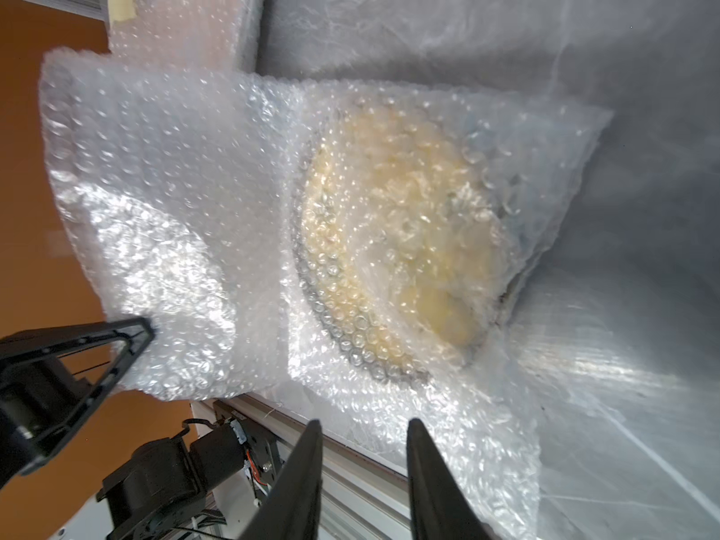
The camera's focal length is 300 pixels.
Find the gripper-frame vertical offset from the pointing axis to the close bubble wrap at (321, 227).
up 2.1 cm

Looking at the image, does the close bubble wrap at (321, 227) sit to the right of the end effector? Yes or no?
no

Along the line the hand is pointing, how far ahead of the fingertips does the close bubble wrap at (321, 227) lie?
approximately 11.9 cm

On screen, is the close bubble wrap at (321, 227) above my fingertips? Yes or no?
yes

